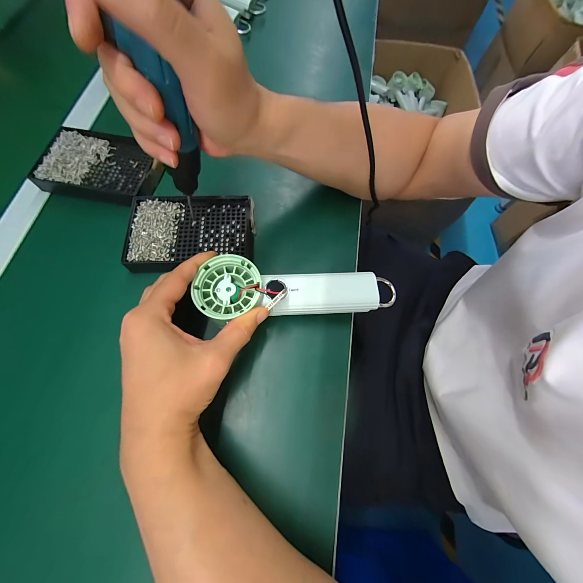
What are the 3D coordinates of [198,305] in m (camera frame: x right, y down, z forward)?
(-0.082, 0.013, 0.229)

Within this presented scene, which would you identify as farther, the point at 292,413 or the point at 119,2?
the point at 292,413

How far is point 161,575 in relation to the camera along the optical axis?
15.6 cm

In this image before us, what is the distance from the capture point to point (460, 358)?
32.1 centimetres

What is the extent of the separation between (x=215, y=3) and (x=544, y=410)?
363mm

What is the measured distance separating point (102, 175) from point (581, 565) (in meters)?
0.528

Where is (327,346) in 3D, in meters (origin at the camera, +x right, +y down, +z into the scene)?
(0.038, 0.059, 0.279)

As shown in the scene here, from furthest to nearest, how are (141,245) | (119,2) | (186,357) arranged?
(141,245)
(186,357)
(119,2)

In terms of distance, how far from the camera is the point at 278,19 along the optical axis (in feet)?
1.588

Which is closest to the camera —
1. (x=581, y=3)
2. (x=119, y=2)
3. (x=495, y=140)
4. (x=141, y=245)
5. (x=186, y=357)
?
(x=119, y=2)

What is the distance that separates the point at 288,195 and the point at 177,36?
0.722ft

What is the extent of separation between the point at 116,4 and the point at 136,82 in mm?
38

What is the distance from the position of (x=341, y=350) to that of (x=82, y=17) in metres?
0.291

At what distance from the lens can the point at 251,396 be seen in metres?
0.258

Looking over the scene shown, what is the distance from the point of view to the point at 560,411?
0.192m

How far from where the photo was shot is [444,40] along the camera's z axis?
5.145ft

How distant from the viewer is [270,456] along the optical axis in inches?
9.32

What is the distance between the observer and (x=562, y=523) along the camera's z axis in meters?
0.156

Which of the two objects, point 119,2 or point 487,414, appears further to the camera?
point 487,414

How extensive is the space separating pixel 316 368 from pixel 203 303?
0.431 feet

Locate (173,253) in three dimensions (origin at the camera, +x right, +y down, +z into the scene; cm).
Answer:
(-13.2, -4.3, 29.4)

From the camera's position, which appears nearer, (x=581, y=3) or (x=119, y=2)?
(x=119, y=2)

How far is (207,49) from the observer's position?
0.141 meters
